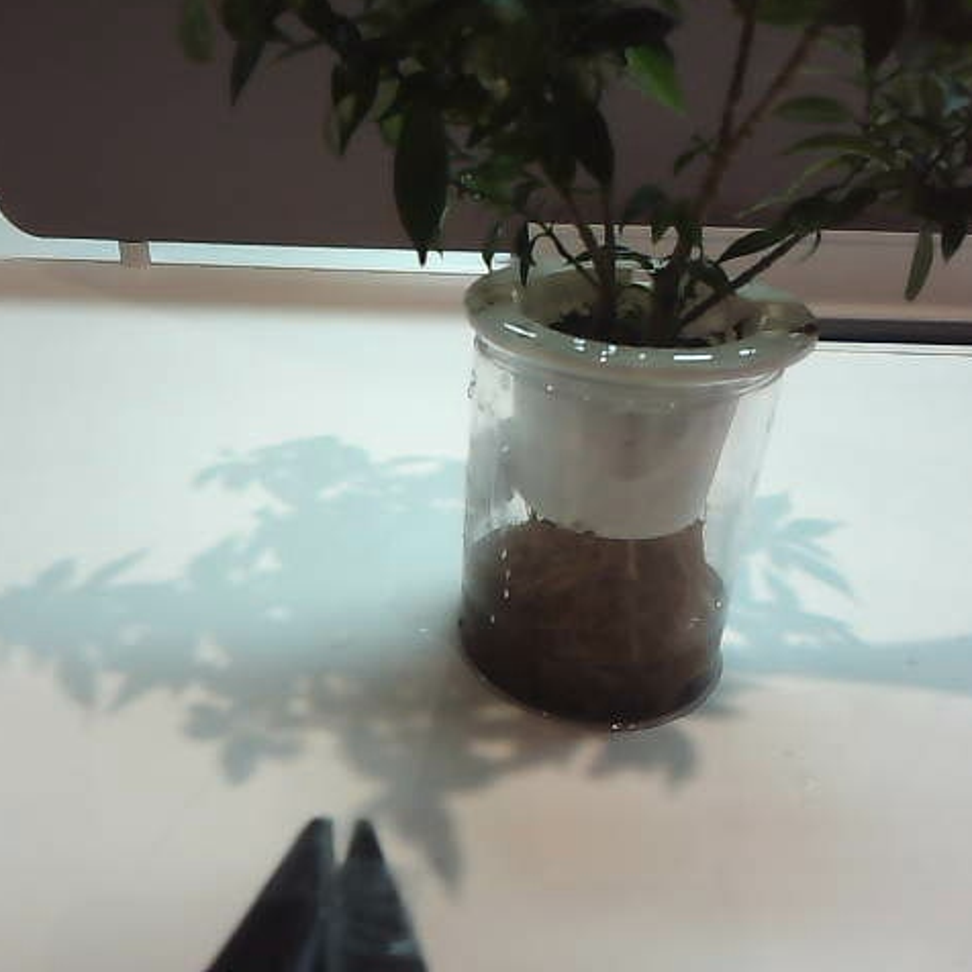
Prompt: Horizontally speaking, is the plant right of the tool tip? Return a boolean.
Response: True

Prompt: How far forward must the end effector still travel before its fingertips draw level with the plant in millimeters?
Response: 146mm in the pointing direction.

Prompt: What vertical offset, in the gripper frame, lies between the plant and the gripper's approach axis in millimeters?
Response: Estimate: 58mm up.

